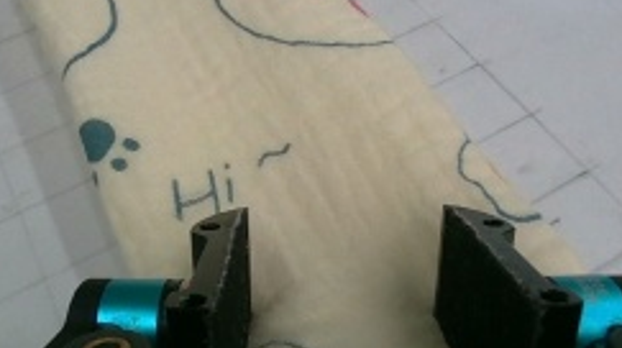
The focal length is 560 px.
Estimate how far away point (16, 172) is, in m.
0.133
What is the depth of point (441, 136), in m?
0.109
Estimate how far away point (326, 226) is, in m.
0.103
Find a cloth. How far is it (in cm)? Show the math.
Pixel: (254, 103)
Opposite edges: (114, 225), (409, 67)
Size in the image = sqrt((409 - 114)^2 + (225 - 67)^2) = 335 px
Actual size: about 7.2 cm
Distance from the camera = focal length * actual size / size in the image = 560 * 7.2 / 335 = 12.0 cm
